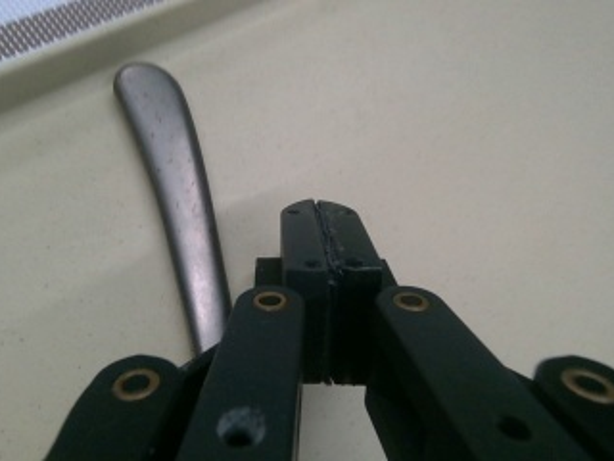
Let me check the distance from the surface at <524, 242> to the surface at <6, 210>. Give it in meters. I'd say 0.157 m.
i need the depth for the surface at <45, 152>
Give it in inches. Somewhere near 4.1 in.
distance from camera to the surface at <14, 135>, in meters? I'd say 0.102 m.
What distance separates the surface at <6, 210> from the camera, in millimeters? The surface at <6, 210> sits about 96 mm away.
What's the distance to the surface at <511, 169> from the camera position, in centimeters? Somewhere near 16.0 cm.
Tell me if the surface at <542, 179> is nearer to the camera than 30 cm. yes
